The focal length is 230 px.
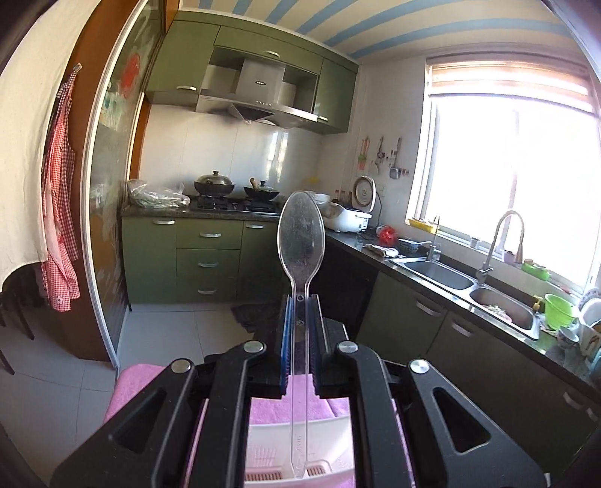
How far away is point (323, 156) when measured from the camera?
7.385ft

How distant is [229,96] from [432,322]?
1.789 meters

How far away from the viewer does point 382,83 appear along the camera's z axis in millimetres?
1584

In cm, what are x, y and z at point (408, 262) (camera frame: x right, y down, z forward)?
(57.8, 8.5, 111.2)

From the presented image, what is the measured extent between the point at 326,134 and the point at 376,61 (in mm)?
963

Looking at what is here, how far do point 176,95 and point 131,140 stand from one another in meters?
0.461

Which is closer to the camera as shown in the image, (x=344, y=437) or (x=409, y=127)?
(x=344, y=437)

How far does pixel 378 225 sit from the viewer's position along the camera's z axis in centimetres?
167.6

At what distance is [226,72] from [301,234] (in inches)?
86.97

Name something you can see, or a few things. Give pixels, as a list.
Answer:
- clear spoon (301, 240)

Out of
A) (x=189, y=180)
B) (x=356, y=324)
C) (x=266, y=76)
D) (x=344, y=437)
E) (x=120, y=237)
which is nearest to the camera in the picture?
(x=344, y=437)

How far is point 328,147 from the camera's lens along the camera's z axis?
217.8 cm

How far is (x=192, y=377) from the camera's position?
6.2 centimetres

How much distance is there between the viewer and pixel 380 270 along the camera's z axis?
1.035 meters

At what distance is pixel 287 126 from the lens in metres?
1.985

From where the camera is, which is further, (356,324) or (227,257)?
(227,257)

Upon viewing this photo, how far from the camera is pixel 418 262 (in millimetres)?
1146

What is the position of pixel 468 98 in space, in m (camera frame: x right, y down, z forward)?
(1.199, -1.039, 1.041)
